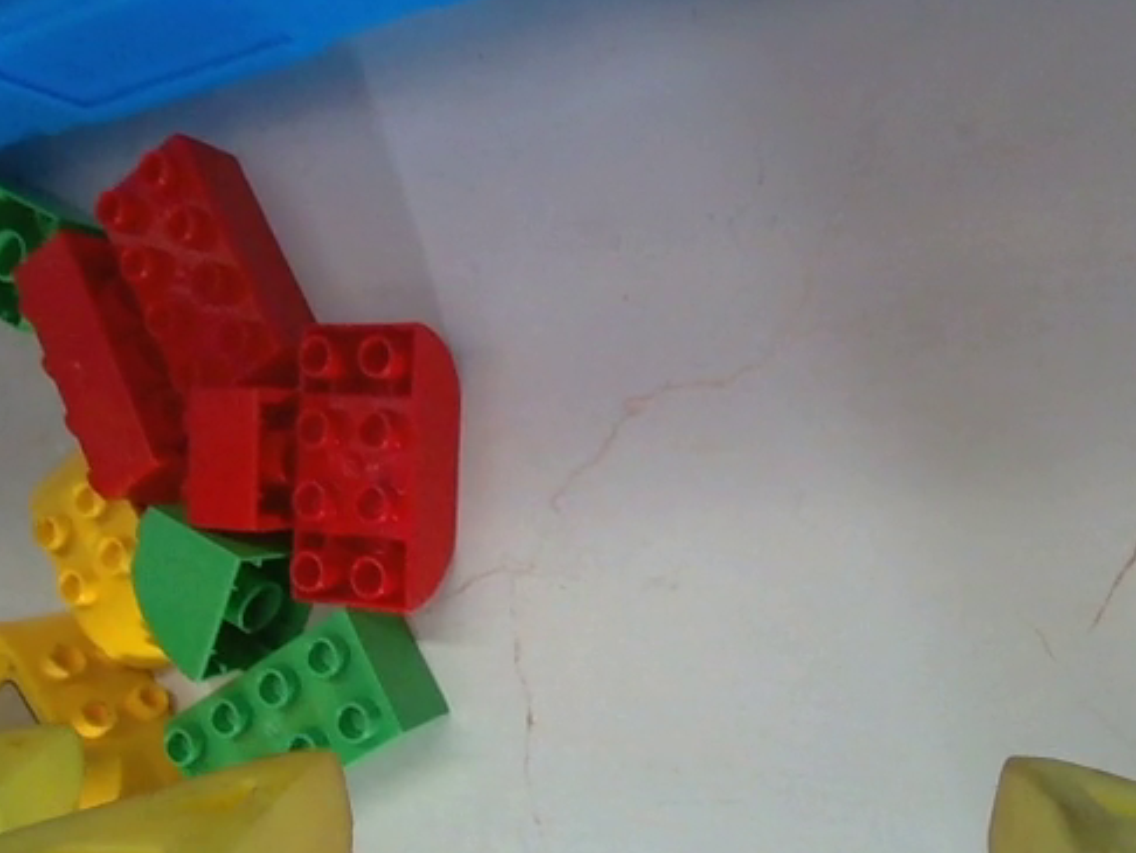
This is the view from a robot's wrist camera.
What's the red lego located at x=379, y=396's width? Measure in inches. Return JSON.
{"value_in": 1.4}
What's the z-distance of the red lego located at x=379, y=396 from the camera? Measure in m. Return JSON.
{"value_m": 0.201}
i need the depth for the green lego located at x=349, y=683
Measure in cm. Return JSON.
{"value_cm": 20.4}
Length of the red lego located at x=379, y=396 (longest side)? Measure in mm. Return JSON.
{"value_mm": 61}
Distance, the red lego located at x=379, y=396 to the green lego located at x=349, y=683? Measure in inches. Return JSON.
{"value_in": 2.5}
